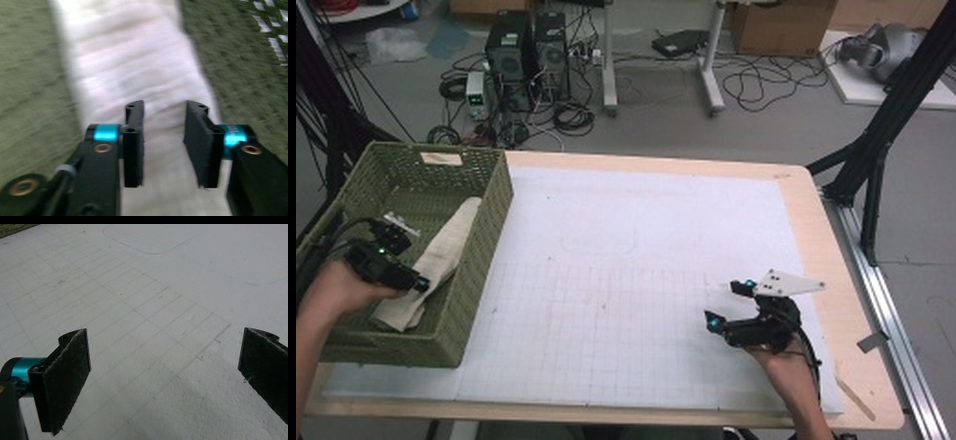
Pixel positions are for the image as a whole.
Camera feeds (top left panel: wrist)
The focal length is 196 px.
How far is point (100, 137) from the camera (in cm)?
7.9
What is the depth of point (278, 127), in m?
0.13
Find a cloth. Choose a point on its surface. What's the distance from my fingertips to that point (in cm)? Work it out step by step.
Where the fingertips would meet: at (162, 120), depth: about 11.4 cm
Cloth: at (135, 58), depth: about 13.2 cm
Ahead = object depth - fingertip depth = 13.2 - 11.4 = 1.8 cm
Right of the fingertips: about -1.7 cm
Down from the fingertips: about -4.1 cm
Straight-line distance = sqrt(ahead^2 + right^2 + down^2) = sqrt(1.8^2 + (-1.7)^2 + (-4.1)^2) = 4.8 cm
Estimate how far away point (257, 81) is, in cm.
13.4
